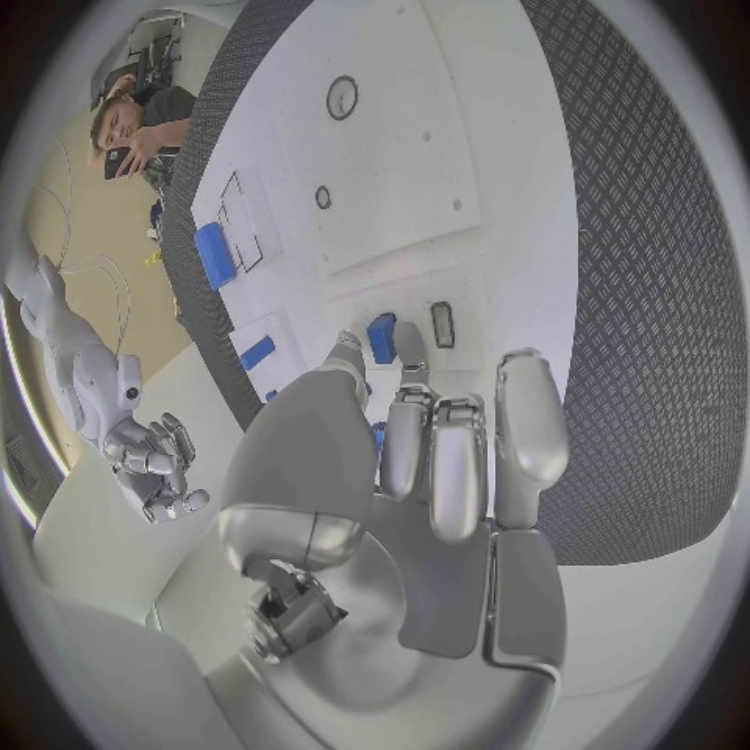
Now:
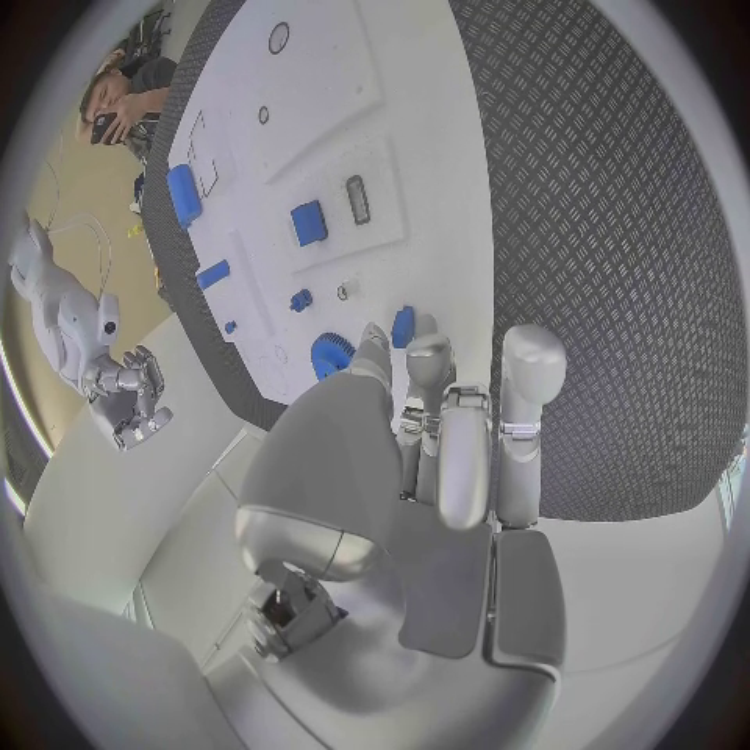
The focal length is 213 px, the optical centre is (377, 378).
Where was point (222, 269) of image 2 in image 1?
[265, 347]
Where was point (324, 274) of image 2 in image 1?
[390, 376]
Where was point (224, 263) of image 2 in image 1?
[267, 339]
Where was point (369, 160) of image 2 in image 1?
[459, 287]
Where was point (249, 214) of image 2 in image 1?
[300, 299]
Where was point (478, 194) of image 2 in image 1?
[561, 337]
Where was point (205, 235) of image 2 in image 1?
[241, 301]
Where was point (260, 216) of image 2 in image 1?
[314, 305]
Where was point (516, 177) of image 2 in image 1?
[592, 317]
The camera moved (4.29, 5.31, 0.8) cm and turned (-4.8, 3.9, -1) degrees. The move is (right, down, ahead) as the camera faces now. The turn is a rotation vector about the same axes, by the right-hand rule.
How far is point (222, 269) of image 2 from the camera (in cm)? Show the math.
Same point in image 1: (265, 347)
Lens distortion: too large to triangulate
Depth by eye ~ 18.6 cm
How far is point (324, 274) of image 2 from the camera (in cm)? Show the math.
Same point in image 1: (390, 376)
Lens distortion: too large to triangulate
Depth by eye ~ 16.4 cm
